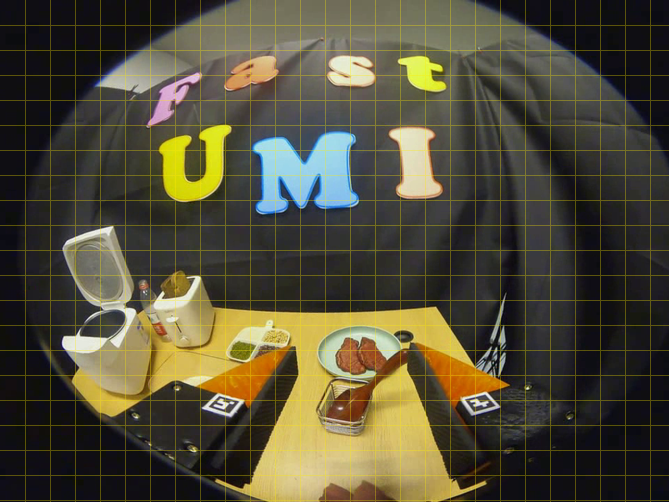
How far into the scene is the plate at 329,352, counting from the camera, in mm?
484
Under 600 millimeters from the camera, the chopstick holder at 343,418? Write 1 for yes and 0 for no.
1
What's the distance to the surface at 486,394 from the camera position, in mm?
58
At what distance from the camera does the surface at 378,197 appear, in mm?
718
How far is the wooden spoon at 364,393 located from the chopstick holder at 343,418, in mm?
57
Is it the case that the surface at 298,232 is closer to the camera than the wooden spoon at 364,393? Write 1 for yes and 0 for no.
0
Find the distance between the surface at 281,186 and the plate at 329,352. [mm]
590
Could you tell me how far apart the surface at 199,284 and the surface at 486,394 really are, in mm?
732
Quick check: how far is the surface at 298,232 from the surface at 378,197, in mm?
299
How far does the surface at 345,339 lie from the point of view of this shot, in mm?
518
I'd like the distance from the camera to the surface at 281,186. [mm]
711
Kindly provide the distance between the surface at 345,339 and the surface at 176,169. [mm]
873
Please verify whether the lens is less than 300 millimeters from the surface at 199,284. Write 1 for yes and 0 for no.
0
